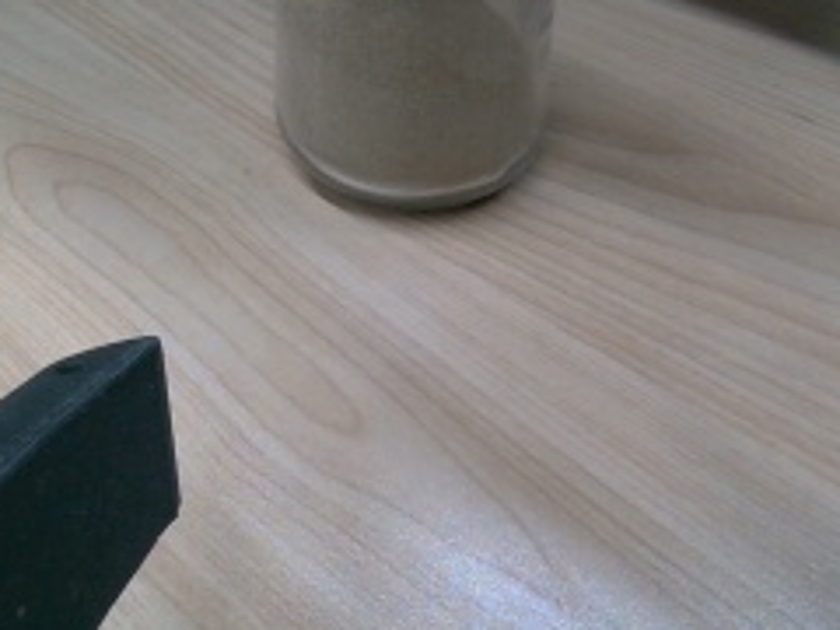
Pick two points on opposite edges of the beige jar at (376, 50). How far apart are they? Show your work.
True size ≈ 6.1 cm
Endpoints: (278, 50), (547, 50)
Apparent size = 547 - 278 = 269 px
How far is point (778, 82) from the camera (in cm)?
23.7
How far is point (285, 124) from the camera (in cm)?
18.3
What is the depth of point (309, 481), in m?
0.13
